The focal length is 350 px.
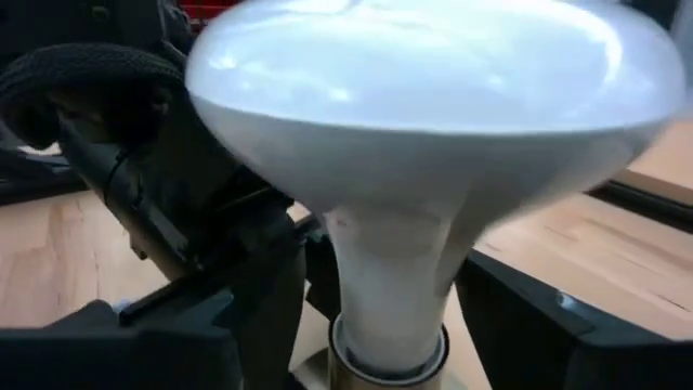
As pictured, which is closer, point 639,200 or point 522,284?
point 522,284

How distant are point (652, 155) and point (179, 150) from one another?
0.581 metres

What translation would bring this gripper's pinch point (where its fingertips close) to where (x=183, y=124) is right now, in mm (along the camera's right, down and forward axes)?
(-66, -42, 7)

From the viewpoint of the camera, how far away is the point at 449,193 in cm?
6.2

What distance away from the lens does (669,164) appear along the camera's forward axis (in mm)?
440

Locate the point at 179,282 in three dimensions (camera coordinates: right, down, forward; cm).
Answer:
(-5.9, 3.0, 12.1)

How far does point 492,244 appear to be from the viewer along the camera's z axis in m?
0.295

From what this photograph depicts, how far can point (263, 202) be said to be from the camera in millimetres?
142

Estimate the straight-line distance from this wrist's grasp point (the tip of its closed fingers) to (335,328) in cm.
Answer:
2.8

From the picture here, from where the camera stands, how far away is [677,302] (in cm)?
23.5

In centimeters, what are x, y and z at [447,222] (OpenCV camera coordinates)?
(2.0, 0.5, 7.1)

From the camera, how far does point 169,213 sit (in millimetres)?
129

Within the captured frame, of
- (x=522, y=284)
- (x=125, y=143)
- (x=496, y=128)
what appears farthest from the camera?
(x=125, y=143)

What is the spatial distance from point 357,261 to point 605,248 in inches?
11.76

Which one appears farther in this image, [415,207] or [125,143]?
[125,143]

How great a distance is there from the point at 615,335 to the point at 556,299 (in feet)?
0.045

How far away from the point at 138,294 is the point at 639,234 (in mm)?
411

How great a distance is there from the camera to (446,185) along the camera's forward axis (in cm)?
6.0

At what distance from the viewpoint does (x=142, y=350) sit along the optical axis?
34 mm

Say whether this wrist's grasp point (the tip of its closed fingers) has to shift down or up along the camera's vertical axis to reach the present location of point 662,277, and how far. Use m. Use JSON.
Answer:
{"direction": "down", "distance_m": 0.042}

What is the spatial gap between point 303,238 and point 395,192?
0.098m

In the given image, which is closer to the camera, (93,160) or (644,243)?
(93,160)

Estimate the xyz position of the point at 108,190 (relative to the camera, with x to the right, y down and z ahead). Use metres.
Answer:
(-0.102, -0.002, 0.147)

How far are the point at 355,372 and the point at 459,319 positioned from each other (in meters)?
0.134

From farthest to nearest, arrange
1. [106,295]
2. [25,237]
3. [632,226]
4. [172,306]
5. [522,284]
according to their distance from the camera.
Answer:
[632,226]
[25,237]
[106,295]
[172,306]
[522,284]

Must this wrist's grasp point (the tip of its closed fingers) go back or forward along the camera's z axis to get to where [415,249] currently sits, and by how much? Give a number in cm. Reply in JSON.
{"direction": "back", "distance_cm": 3.1}

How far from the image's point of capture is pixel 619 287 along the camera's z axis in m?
0.249
